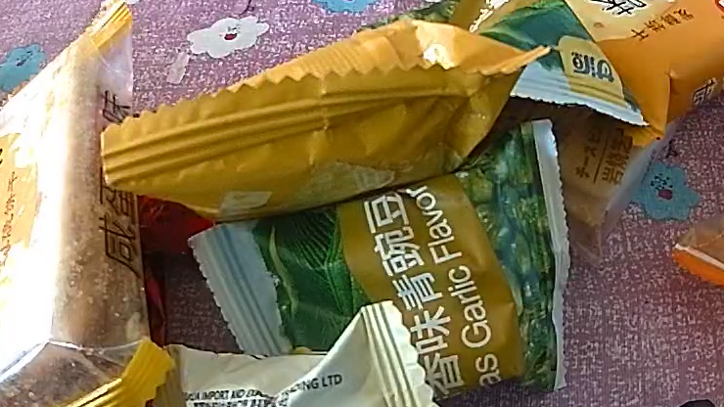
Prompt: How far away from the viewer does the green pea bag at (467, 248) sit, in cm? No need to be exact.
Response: That's 10 cm.

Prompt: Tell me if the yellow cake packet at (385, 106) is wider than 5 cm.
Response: no

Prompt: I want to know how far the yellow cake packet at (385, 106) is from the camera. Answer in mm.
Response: 91 mm or so.

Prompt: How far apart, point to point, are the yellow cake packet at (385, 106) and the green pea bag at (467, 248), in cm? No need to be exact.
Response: I'd say 3 cm.

